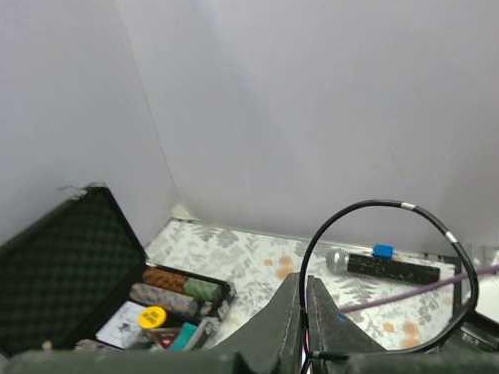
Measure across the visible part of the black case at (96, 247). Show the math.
Physical span ≈ 23.7 cm
Opposite edges: (82, 190), (113, 312)
Span in pixels = √((113 - 82)² + (312 - 190)²) = 126 px
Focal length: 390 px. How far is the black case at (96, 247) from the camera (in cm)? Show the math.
Distance from the camera = focal length · physical span / span in pixels = 390 · 23.7 / 126 = 73.4 cm
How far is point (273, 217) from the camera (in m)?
0.97
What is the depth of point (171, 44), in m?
0.78
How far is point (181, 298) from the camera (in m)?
0.75
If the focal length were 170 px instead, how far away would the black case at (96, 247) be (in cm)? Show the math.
Distance from the camera = focal length · physical span / span in pixels = 170 · 23.7 / 126 = 32.0 cm
